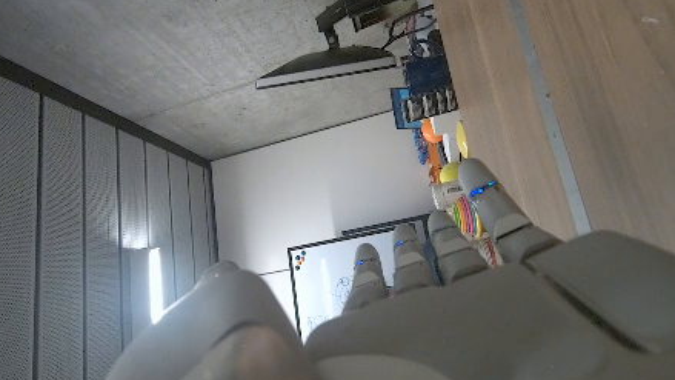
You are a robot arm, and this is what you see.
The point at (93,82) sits 1.57 metres from the camera.
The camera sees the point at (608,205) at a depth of 0.19 metres.
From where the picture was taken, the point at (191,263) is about 2.20 metres away.
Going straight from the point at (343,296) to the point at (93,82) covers 1.63 metres.
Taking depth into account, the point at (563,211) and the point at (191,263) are 2.30 metres apart.
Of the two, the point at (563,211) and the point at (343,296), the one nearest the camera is the point at (563,211).
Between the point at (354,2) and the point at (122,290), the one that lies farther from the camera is the point at (122,290).
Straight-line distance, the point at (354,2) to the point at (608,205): 0.69 metres.
